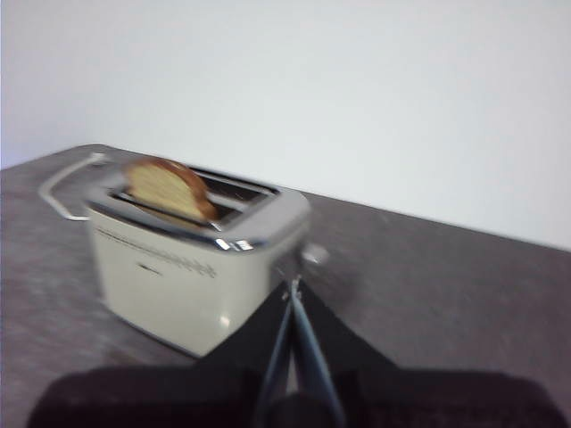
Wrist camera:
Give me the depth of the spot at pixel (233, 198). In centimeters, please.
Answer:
roughly 45.2cm
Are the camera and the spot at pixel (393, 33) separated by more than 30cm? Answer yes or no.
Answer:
yes
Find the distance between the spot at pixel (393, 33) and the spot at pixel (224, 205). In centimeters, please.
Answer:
roughly 44.6cm
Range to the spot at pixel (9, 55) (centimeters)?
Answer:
roughly 103.4cm
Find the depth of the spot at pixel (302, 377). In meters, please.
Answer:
roughly 0.105m
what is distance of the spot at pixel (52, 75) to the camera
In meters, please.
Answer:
roughly 1.020m
